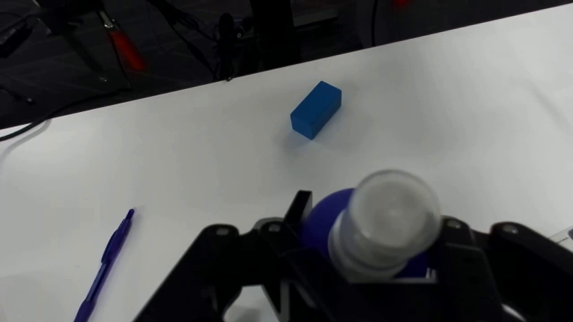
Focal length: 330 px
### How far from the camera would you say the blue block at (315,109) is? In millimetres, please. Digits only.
369

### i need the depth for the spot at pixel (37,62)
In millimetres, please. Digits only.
1789

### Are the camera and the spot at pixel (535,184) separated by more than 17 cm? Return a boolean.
True

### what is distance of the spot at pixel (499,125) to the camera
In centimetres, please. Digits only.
35.6

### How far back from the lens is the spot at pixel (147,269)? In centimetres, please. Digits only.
33.8

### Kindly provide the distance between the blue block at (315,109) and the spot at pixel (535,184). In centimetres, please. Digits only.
23.1

